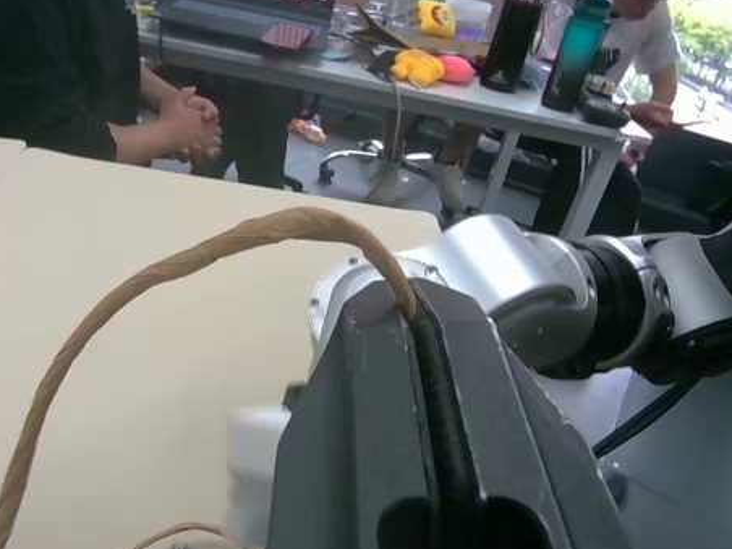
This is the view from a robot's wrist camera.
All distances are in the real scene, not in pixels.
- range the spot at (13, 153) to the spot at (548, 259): 580 millimetres
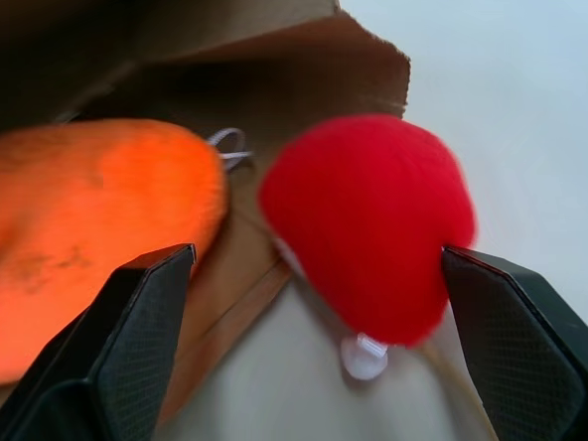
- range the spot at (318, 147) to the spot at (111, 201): 71 millimetres
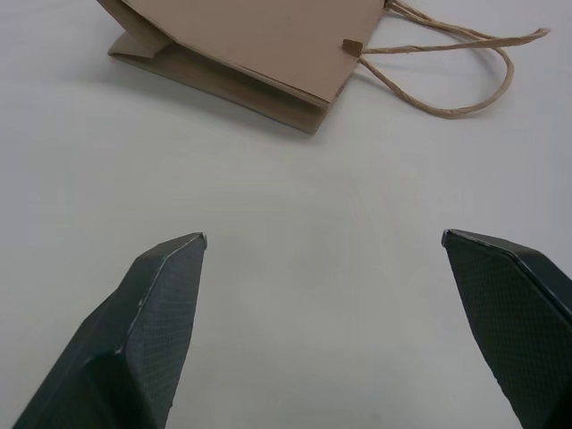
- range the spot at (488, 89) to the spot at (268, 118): 135 millimetres
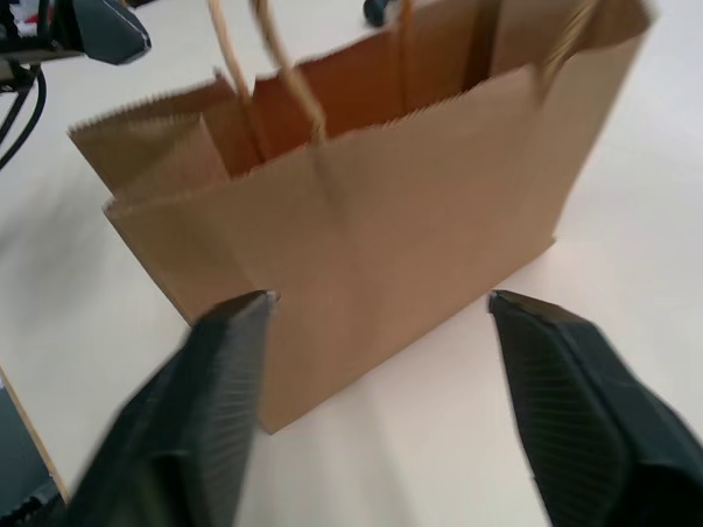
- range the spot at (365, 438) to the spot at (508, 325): 144 millimetres
